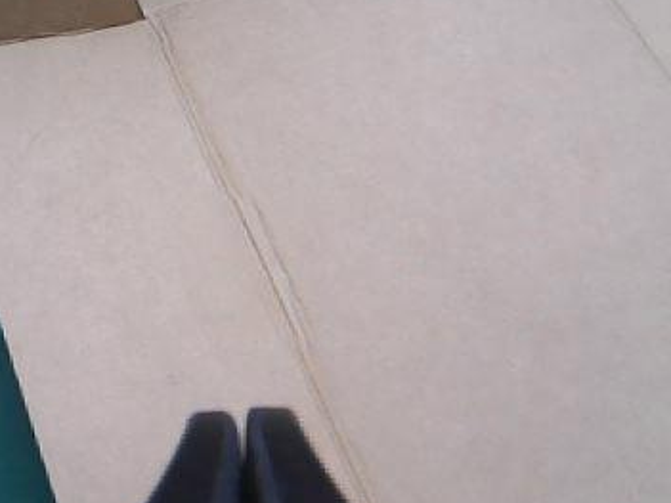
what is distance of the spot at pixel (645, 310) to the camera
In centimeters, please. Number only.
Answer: 35.7
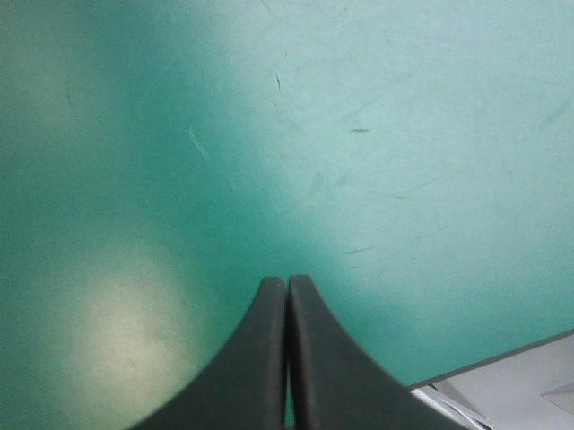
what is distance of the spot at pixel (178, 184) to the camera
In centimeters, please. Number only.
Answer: 22.7
